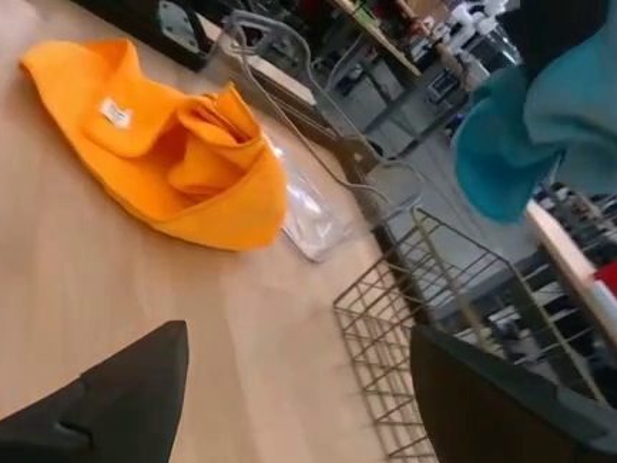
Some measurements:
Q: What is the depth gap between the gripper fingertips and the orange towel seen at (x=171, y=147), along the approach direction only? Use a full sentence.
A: The orange towel seen at (x=171, y=147) lies ahead of the gripper tips, along the gripper axis, by 28.4 centimetres.
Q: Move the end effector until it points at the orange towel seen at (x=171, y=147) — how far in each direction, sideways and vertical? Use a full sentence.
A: Pointing the fingers straight at the orange towel seen at (x=171, y=147) calls for a shift of 7.9 centimetres to the left and 0.9 centimetres up.
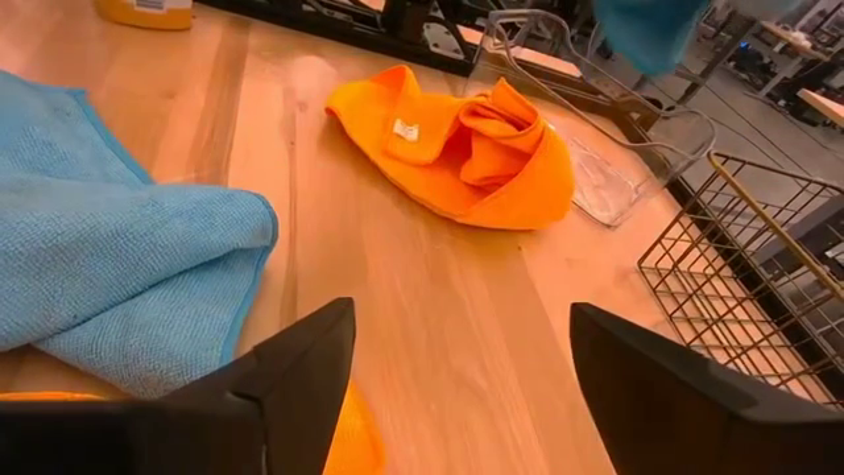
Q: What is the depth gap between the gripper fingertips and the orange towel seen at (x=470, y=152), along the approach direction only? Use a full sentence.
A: The orange towel seen at (x=470, y=152) lies ahead of the gripper tips, along the gripper axis, by 28.4 centimetres.
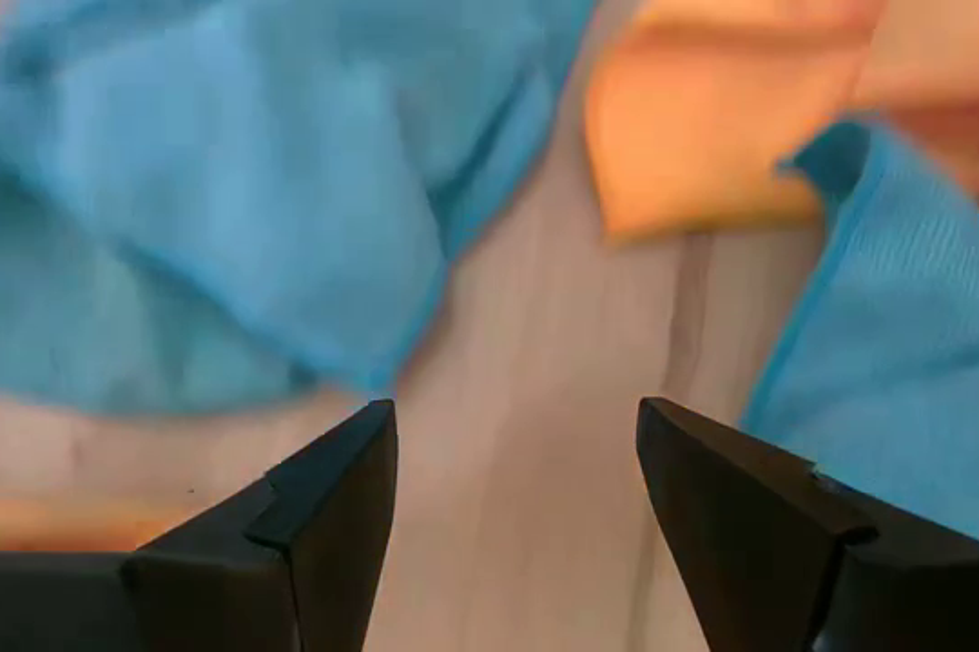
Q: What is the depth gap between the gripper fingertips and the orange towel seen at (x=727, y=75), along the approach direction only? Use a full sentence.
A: The orange towel seen at (x=727, y=75) lies ahead of the gripper tips, along the gripper axis, by 12.3 centimetres.
